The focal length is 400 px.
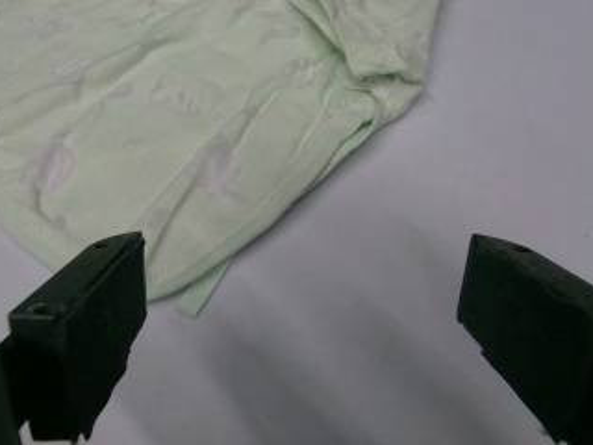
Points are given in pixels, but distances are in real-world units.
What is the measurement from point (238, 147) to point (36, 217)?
79mm

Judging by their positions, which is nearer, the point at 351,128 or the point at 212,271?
the point at 212,271

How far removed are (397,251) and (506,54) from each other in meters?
0.111

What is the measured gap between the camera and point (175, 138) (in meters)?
0.159

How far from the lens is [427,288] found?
0.131 m

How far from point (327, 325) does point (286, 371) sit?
19 mm

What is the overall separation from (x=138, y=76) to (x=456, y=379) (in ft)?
0.558

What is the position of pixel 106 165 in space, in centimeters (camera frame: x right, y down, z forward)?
(-7.5, -2.2, 15.2)

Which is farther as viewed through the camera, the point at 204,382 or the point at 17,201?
the point at 17,201

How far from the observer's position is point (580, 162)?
0.156m

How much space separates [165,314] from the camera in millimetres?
125

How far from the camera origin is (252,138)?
0.156 m

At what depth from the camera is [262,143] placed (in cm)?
15.4

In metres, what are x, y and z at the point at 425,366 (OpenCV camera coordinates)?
(0.037, 0.041, 0.119)

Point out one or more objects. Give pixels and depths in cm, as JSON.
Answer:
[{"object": "shirt", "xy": [176, 119], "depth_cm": 16.4}]

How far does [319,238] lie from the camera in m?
0.139

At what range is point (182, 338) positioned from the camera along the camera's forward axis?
122 millimetres
